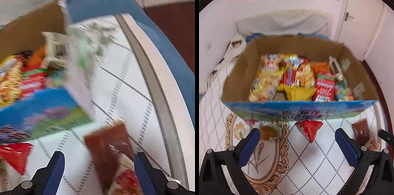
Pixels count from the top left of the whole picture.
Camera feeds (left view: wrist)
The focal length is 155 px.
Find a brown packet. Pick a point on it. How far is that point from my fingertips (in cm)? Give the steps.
Where the fingertips would meet: at (99, 157), depth ≈ 12.9 cm
Brown packet: at (109, 153), depth ≈ 20.5 cm
Ahead = object depth - fingertip depth = 20.5 - 12.9 = 7.6 cm
Right of the fingertips ≈ 1.5 cm
Down from the fingertips ≈ 1.6 cm
Distance = √(ahead² + right² + down²) = √(7.6² + 1.5² + 1.6²) = 7.9 cm
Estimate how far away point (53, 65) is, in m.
0.25
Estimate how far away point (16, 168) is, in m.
0.23
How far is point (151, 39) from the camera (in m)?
0.27
